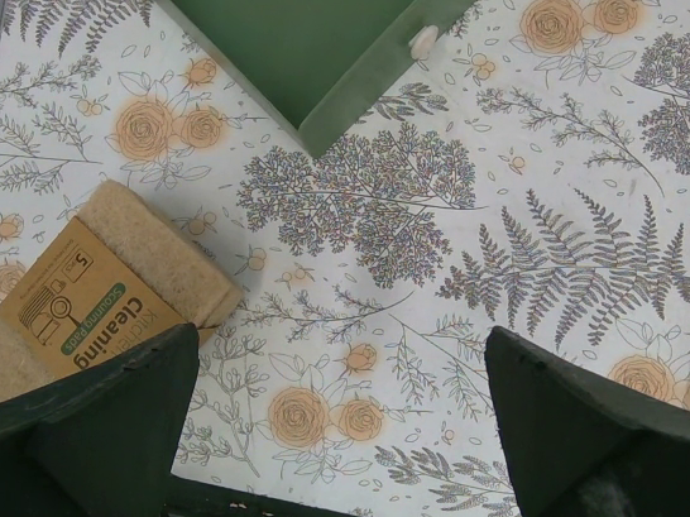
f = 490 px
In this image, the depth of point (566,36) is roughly 13 in.
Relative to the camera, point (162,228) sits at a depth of 11 in.
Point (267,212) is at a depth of 13 in.
